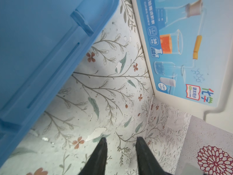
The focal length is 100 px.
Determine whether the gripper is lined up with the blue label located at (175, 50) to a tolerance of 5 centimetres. no
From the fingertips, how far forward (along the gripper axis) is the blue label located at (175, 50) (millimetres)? approximately 80 millimetres
